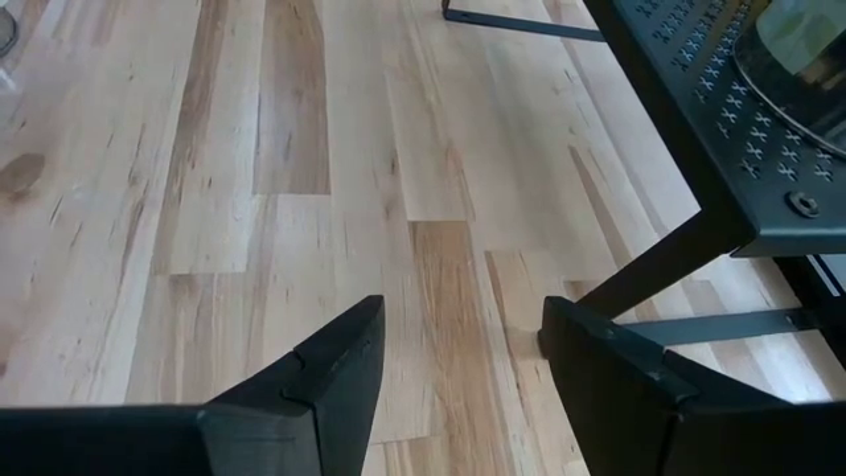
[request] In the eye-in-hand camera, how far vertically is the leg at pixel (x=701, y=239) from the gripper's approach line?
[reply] 0.4 inches up
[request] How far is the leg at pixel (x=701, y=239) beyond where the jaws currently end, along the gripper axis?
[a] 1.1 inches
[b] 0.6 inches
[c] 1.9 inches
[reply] a
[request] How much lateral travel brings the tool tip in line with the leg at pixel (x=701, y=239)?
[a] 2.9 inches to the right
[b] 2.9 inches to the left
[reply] a
